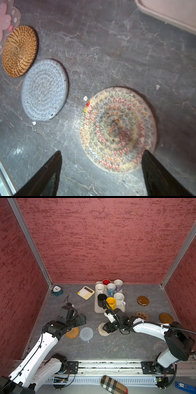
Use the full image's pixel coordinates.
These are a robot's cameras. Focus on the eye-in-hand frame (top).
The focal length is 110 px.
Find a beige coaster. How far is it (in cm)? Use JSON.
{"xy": [118, 129], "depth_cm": 14.8}
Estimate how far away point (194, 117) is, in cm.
12.4
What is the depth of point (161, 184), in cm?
6.5
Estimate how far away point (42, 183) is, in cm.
6.6
